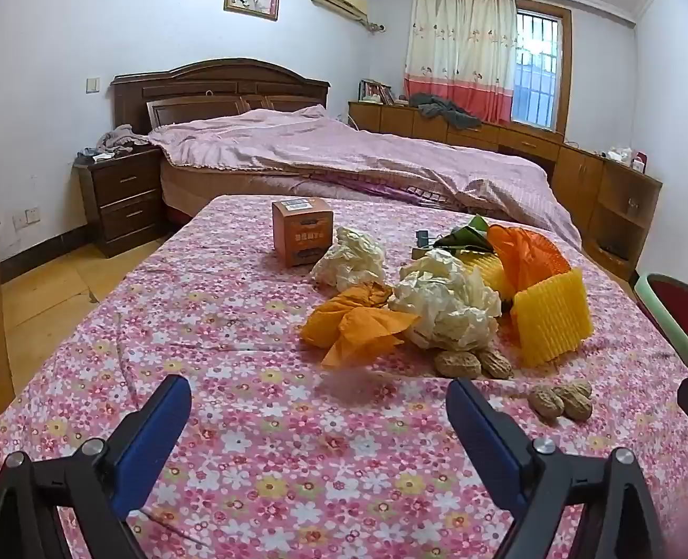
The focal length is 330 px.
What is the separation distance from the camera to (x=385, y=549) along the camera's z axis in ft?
0.301

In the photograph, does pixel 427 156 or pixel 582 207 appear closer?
pixel 427 156

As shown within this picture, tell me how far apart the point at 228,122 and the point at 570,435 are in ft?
6.918

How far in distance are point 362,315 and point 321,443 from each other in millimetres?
70

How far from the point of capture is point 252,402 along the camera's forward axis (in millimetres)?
152

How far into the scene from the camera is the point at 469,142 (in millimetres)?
2772

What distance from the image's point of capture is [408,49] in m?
2.912

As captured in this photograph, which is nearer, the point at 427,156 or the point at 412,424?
the point at 412,424

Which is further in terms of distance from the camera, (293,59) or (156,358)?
(293,59)

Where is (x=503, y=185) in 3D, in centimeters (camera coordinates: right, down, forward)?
(43.2, -25.3, 77.5)

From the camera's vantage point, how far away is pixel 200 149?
137.6 centimetres

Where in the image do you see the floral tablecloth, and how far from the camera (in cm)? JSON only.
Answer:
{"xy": [272, 492], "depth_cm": 11.1}

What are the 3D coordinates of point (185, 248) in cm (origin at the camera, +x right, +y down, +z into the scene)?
(-15.6, -3.1, 29.4)

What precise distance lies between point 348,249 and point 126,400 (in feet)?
0.587

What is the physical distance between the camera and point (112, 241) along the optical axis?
1345 millimetres

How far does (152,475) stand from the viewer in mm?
67

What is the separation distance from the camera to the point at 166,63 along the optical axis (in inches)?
57.93

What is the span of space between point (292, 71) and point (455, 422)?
2907 millimetres
